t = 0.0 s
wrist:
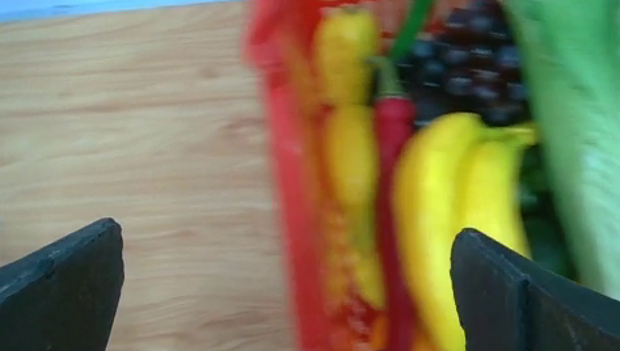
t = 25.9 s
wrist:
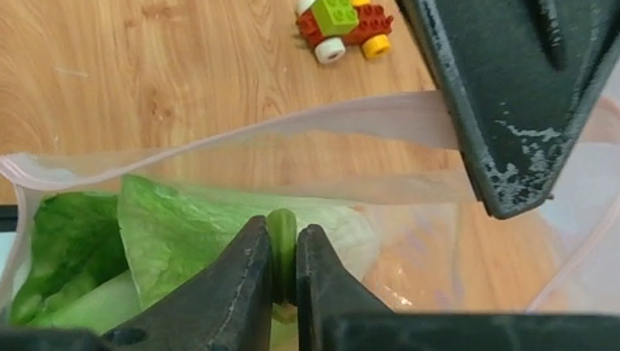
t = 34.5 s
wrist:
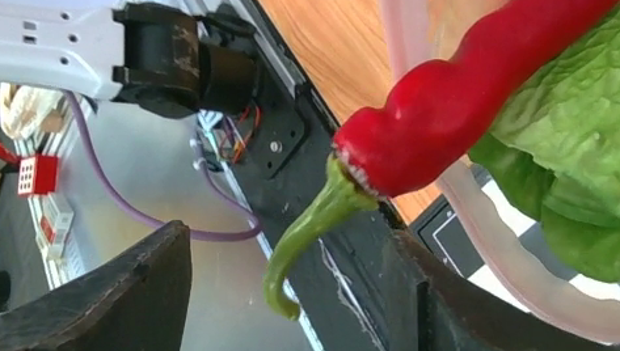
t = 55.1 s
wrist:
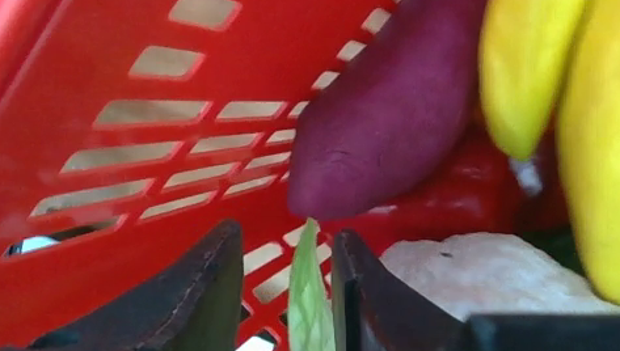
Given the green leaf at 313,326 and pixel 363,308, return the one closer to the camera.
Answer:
Pixel 363,308
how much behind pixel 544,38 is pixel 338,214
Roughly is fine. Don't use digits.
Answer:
Four centimetres
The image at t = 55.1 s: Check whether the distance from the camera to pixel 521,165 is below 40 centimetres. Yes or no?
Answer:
Yes
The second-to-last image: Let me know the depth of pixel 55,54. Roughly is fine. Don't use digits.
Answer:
Forty-one centimetres
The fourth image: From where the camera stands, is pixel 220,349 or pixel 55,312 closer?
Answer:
Pixel 220,349
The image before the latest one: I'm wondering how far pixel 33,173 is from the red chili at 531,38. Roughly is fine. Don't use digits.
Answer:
Ninety centimetres
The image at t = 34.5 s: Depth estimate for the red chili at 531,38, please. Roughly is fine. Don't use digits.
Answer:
Fourteen centimetres
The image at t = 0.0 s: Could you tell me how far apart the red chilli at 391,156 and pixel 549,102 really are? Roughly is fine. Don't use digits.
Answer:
Ten centimetres
